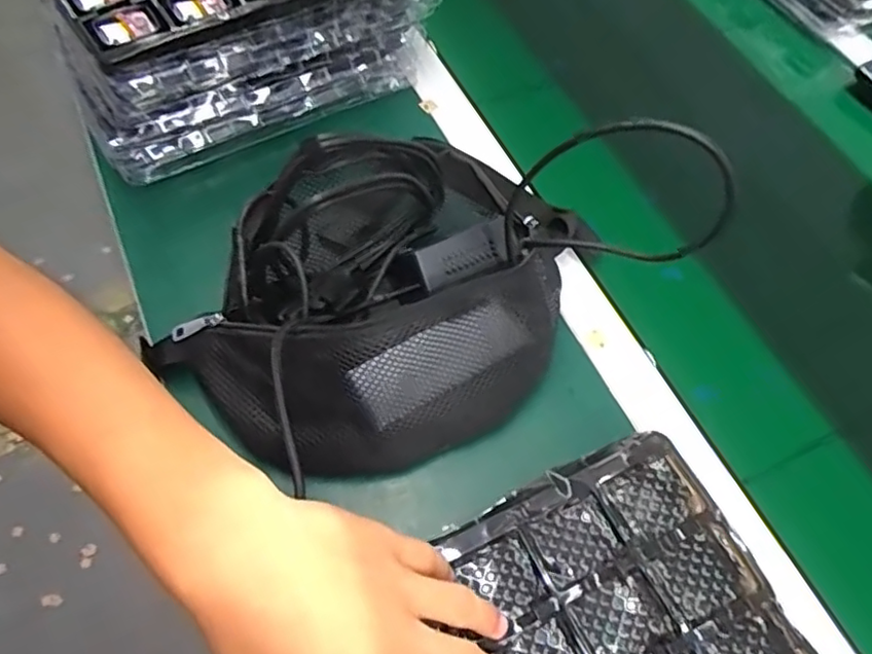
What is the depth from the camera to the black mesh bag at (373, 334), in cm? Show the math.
Opposite edges: (488, 166), (262, 460)
True span across the view ~ 26.0 cm
Apparent span = sqrt((488 - 262)**2 + (460 - 166)**2) = 371 px
Focal length ~ 640 px
Depth = focal length * true span / apparent span = 640 * 26.0 / 371 = 44.9 cm
